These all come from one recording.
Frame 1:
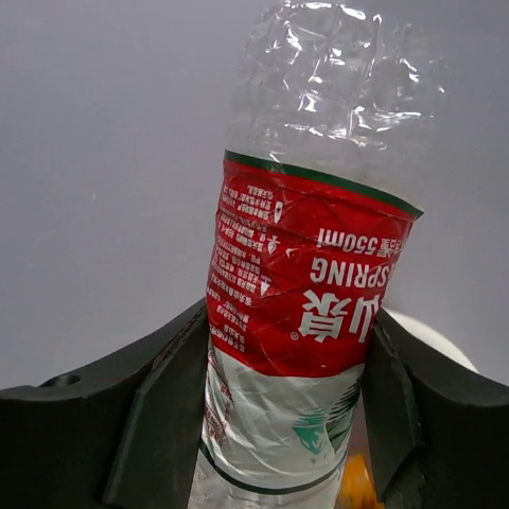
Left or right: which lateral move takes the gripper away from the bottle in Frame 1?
Left

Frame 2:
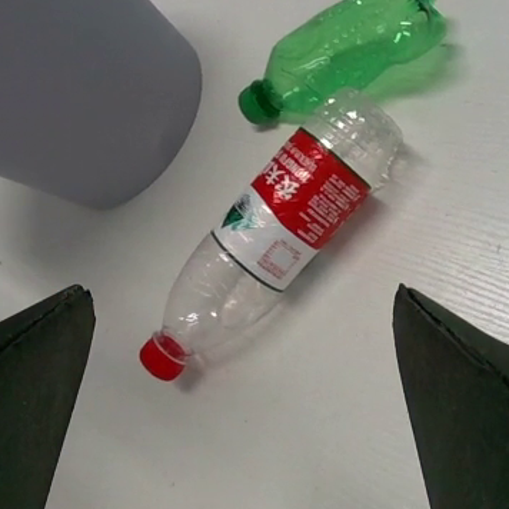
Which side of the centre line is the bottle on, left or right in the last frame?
Right

